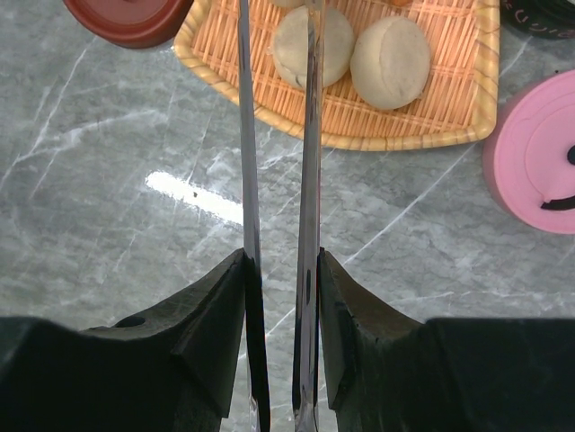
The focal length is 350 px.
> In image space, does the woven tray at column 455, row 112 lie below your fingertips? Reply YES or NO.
NO
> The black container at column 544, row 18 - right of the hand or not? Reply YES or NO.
YES
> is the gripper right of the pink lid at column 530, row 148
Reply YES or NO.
NO
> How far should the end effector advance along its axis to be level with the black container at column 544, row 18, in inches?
Roughly 6.2 inches
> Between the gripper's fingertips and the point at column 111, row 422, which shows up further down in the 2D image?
The point at column 111, row 422
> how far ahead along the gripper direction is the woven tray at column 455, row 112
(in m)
Roughly 0.136 meters
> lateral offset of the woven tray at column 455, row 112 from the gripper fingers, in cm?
Right 12.0 centimeters
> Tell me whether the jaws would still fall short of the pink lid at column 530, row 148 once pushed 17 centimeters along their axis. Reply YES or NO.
NO
